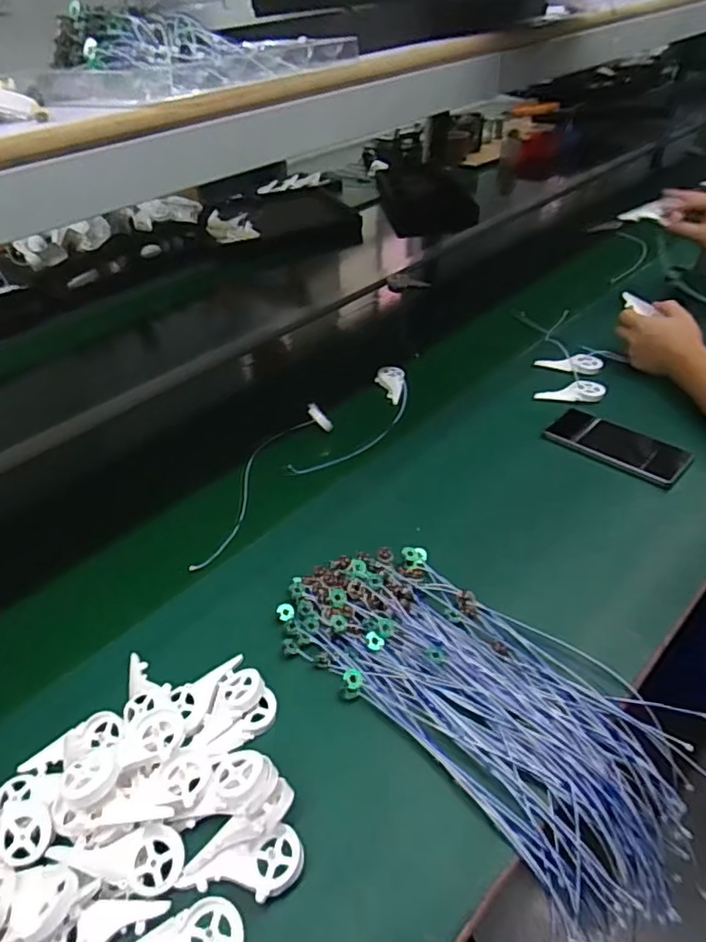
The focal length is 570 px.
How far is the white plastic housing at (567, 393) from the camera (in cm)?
84.4
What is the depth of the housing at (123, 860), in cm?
41.6
